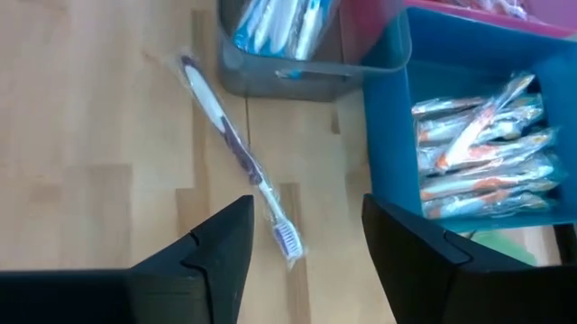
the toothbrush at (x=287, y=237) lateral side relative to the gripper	Left.
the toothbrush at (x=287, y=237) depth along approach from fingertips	9.9 cm.
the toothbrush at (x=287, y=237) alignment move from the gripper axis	Left 1.1 cm; down 8.2 cm.
